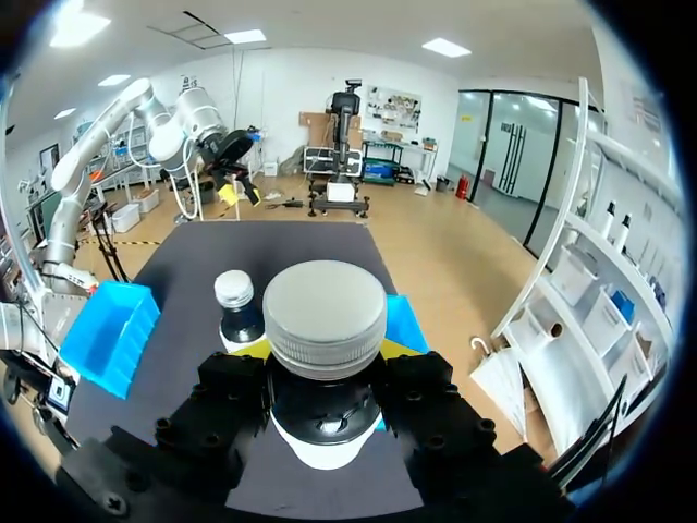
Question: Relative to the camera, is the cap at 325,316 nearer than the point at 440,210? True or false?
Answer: True

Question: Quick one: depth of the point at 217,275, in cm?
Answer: 50.9 cm

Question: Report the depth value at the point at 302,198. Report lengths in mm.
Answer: 2932 mm

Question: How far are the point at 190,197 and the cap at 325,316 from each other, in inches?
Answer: 121.4 in

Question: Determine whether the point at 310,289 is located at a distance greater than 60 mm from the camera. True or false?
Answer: True

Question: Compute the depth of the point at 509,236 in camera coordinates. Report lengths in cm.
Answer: 270.7 cm

